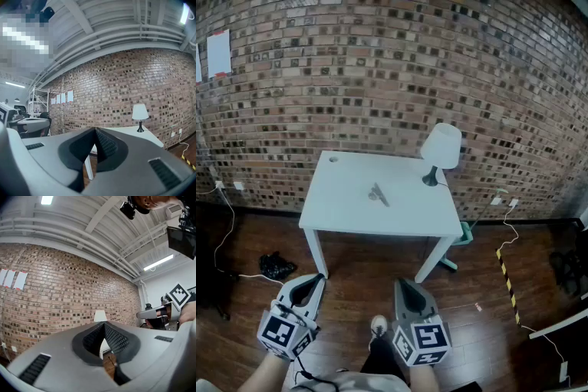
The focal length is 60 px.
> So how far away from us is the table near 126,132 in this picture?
665 millimeters.
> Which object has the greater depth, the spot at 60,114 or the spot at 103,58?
The spot at 60,114.
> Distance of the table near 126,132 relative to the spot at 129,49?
1631 millimeters.
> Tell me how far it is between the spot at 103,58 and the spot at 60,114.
1892 millimeters.
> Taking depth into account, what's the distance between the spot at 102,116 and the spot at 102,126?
182 millimeters.
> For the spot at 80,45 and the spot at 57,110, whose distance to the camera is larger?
The spot at 57,110.
